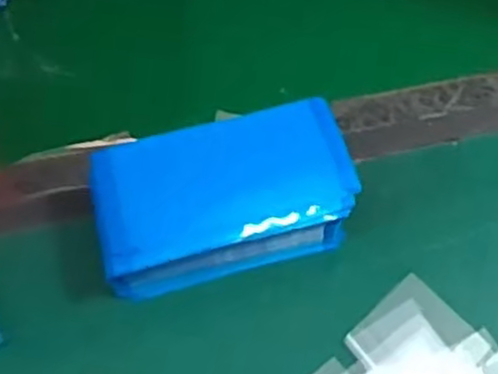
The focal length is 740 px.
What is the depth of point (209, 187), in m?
0.344
